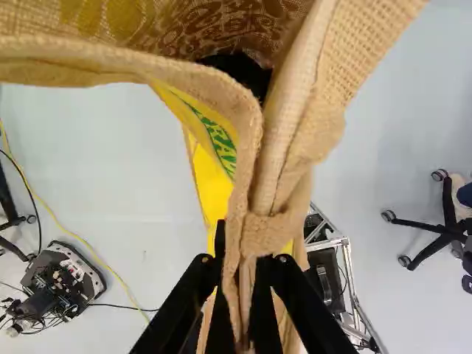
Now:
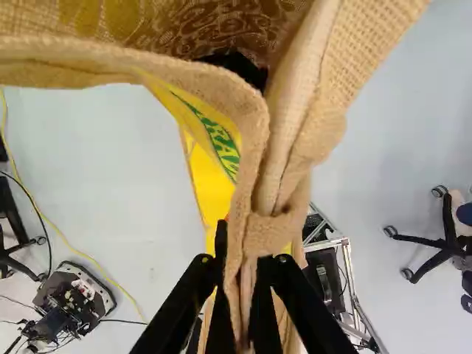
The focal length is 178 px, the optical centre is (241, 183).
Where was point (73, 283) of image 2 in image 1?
[62, 263]
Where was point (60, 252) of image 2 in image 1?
[50, 231]
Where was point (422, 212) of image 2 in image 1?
[422, 196]
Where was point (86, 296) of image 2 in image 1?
[75, 277]
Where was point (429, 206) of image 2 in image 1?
[429, 190]
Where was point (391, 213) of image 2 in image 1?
[390, 197]
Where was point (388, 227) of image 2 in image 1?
[386, 211]
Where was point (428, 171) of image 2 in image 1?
[428, 154]
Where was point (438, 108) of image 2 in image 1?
[439, 89]
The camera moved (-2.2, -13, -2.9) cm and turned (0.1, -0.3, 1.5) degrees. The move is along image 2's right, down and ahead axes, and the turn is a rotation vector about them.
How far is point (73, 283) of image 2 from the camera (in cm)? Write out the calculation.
Match in image 1: (62, 263)
Lens distortion: too large to triangulate
Depth ≈ 127.1 cm
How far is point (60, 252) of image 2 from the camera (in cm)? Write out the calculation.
Match in image 1: (50, 231)
Lens distortion: too large to triangulate
Depth ≈ 136.1 cm
